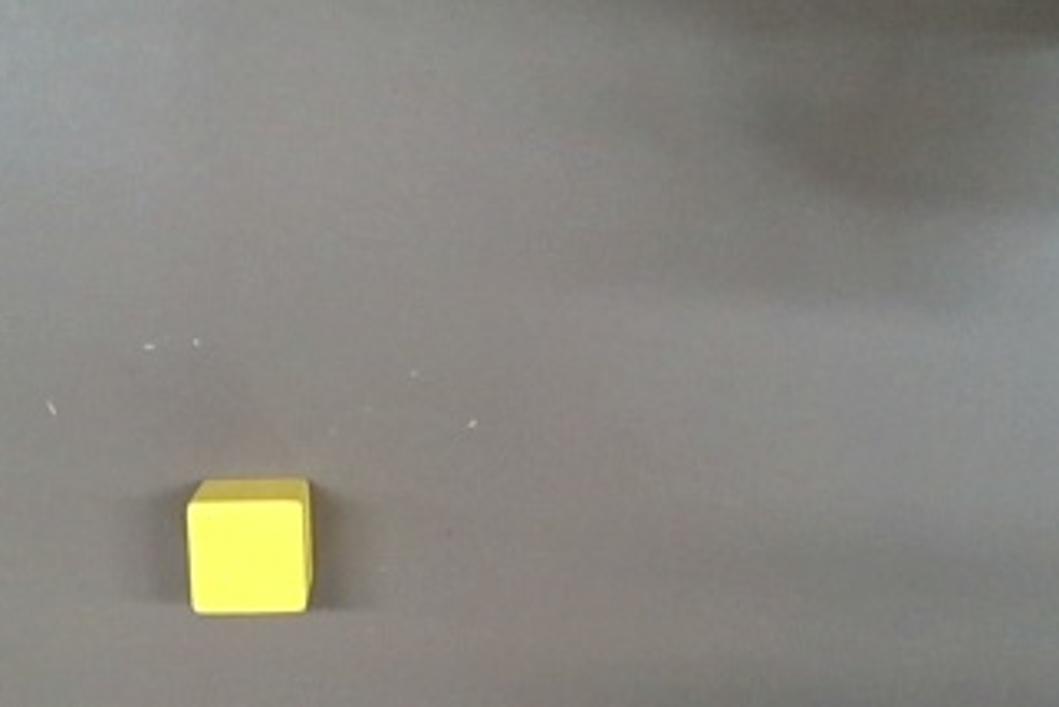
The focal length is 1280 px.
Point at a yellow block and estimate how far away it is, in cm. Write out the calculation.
Position in the image: (248, 527)
Endpoints: (189, 545), (310, 545)
Size in pixels = 310 - 189 = 121 px
Real size ≈ 5.2 cm
Depth = focal length · real size / size in pixels = 1280 · 5.2 / 121 = 55.0 cm
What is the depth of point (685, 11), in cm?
55.3
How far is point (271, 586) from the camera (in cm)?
54.6
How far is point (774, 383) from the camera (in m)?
0.579
